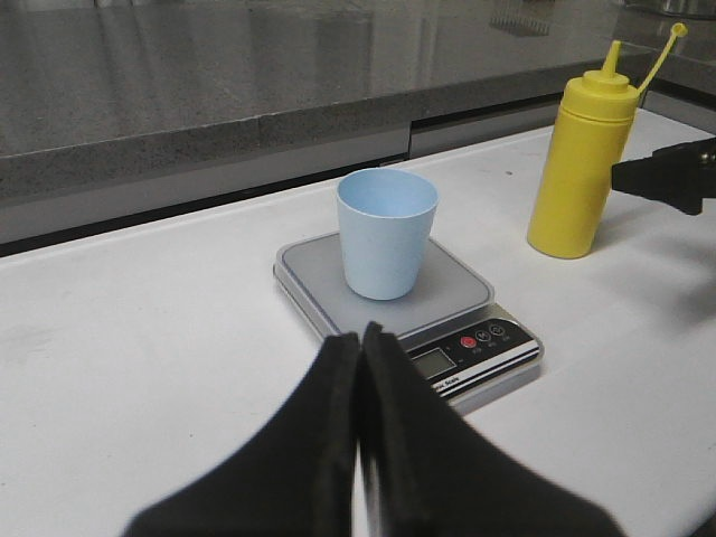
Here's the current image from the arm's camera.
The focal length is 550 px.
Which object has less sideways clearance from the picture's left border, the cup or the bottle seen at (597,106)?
the cup

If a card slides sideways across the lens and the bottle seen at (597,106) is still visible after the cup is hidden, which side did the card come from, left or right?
left

